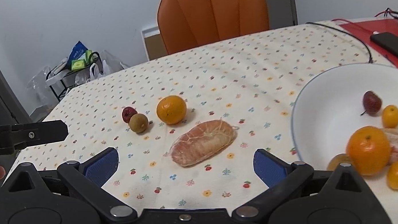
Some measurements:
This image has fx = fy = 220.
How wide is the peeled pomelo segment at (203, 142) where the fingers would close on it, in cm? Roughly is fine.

The peeled pomelo segment at (203, 142): about 4 cm.

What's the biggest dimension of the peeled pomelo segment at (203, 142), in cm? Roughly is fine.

Around 7 cm, longest side.

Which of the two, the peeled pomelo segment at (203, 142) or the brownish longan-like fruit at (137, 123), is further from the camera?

That would be the brownish longan-like fruit.

